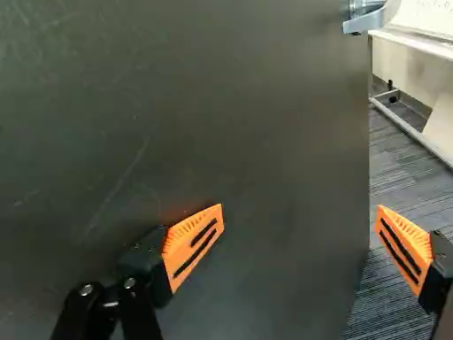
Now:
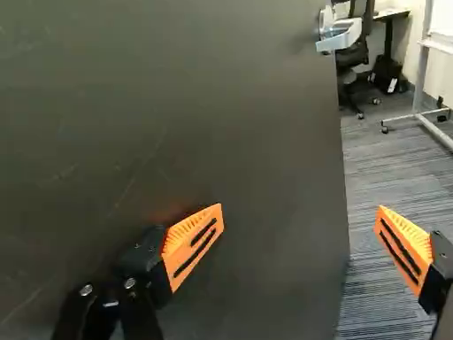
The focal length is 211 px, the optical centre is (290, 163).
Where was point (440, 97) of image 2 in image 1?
[389, 80]
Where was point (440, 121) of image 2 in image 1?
[391, 102]
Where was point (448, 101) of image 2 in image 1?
[396, 83]
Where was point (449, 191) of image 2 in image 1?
[401, 164]
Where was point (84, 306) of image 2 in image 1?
on the gripper
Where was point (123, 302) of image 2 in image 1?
on the gripper
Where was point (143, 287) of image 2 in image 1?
on the gripper
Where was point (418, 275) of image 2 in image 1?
on the gripper
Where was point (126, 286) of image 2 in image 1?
on the gripper
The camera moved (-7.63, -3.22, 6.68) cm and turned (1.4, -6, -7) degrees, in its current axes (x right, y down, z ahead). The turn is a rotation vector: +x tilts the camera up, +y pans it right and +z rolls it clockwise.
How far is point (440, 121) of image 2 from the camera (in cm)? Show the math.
Same point in image 1: (391, 102)
Lens distortion: small
Corrected for the turn = (391, 102) rotated by (-1.4, 6, 7) degrees = (426, 119)
Disparity in x = 426 - 440 = -14 px
Pixels from centre = 426 - 290 = 136 px
Depth = (focal length · move right - pixels from centre · move ahead) / disparity = (211 · (-7.63) - 136 · 6.68) / (-14) = (-1609.93 - 908.48) / (-14) = -2518.41 / (-14) = 179.9 cm
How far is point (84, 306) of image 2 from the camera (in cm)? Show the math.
Same point in image 1: it moves with the camera, so can't triangulate
Depth ≈ 9.2 cm
